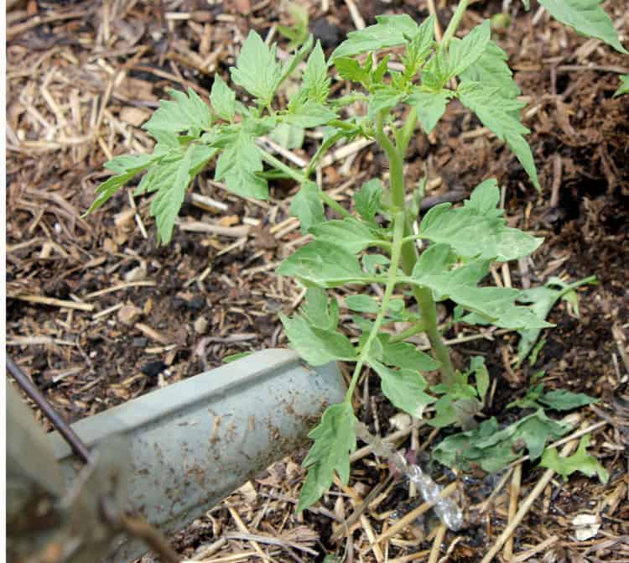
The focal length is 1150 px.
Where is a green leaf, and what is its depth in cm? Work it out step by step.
Position in the image: (469, 289)
Edges: (418, 261), (546, 325)
Span in pixels = √((546 − 418)² + (325 − 261)²) = 143 px
Real span ≈ 7.7 cm
Distance = focal length × real span / span in pixels = 1150 × 7.7 / 143 = 61.9 cm
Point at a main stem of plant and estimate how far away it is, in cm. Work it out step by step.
Position in the image: (408, 247)
Edges: (383, 113), (444, 383)
Span in pixels = √((444 − 383)² + (383 − 113)²) = 277 px
Real span ≈ 16.4 cm
Distance = focal length × real span / span in pixels = 1150 × 16.4 / 277 = 68.1 cm
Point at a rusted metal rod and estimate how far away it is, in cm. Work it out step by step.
Position in the image: (49, 411)
Edges: (7, 356), (90, 462)
Span in pixels = √((90 − 7)² + (462 − 356)²) = 135 px
Real span ≈ 6.4 cm
Distance = focal length × real span / span in pixels = 1150 × 6.4 / 135 = 54.5 cm
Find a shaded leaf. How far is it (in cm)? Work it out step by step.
Position in the image: (329, 452)
Edges: (300, 511), (347, 403)
Span in pixels = √((347 − 300)² + (511 − 403)²) = 118 px
Real span ≈ 6.3 cm
Distance = focal length × real span / span in pixels = 1150 × 6.3 / 118 = 61.4 cm
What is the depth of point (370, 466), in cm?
78.1
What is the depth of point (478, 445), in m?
0.749
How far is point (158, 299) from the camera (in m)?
0.875
